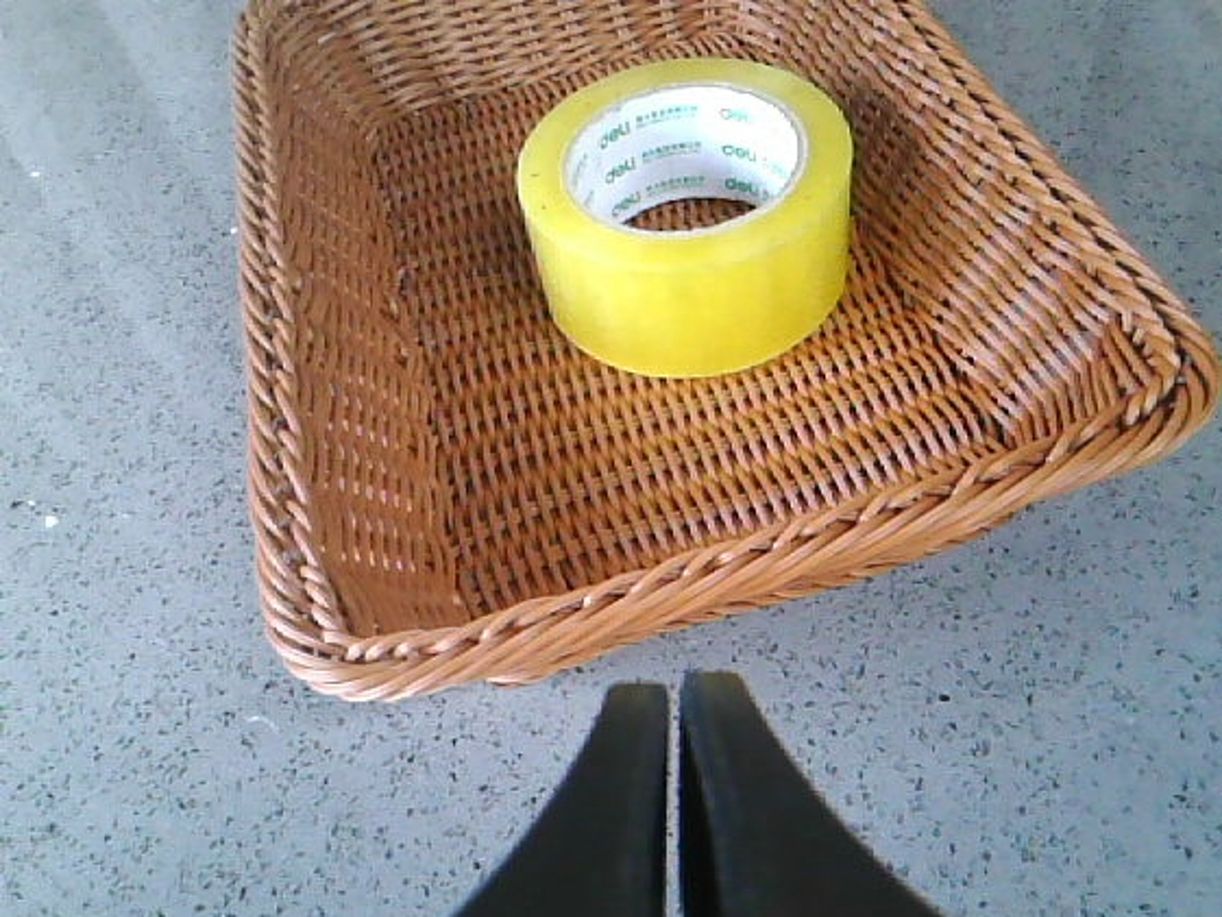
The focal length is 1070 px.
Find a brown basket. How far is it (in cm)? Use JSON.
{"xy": [486, 502], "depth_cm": 32.9}
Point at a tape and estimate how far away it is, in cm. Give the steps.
Position in the image: (693, 303)
Endpoints: (526, 217), (848, 217)
Apparent span = 848 - 526 = 322 px
Physical span: about 10.1 cm
Distance from the camera = focal length * physical span / apparent span = 1070 * 10.1 / 322 = 33.6 cm
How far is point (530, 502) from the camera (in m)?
0.328
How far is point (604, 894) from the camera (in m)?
0.073
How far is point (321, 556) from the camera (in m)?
0.262
